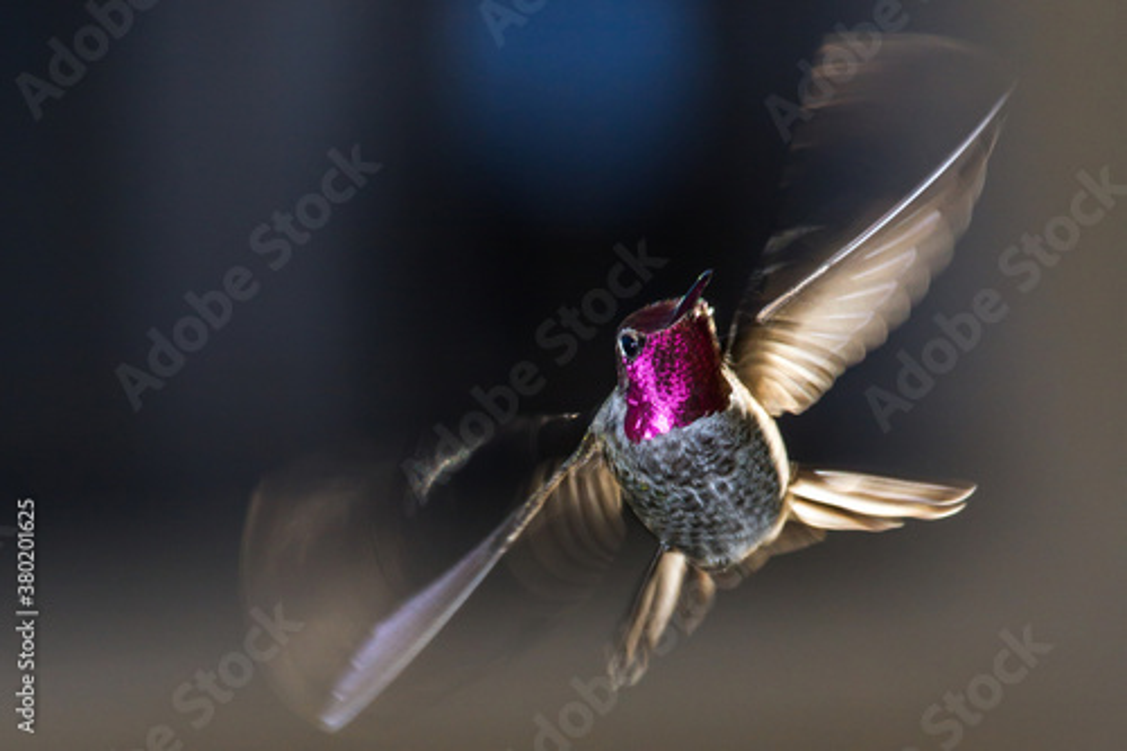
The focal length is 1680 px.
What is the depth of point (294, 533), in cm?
18.9
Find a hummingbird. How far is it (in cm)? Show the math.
Pixel: (720, 425)
Edge pixels: (334, 729), (1004, 107)
Apparent size = sqrt((1004 - 334)^2 + (729 - 107)^2) = 914 px
True size: about 11.3 cm
Distance = focal length * true size / apparent size = 1680 * 11.3 / 914 = 20.8 cm
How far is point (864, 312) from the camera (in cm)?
20.6
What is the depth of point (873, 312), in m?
0.206
